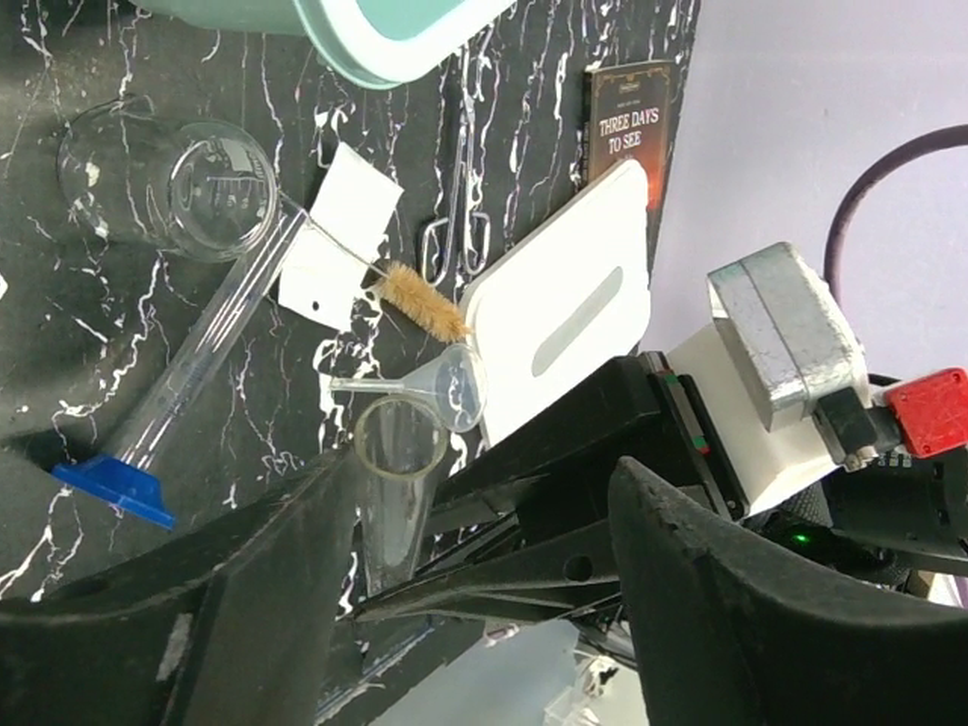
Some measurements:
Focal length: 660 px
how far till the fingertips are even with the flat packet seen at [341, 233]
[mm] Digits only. 224
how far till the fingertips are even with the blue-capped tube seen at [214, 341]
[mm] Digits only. 141
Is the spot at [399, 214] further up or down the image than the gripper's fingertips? up
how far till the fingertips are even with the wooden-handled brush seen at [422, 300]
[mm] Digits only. 234
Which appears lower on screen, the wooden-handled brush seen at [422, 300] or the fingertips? the fingertips
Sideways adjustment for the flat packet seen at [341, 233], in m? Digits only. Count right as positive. -0.083
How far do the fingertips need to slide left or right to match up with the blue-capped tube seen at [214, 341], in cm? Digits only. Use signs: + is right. -13.7
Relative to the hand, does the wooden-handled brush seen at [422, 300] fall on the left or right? left
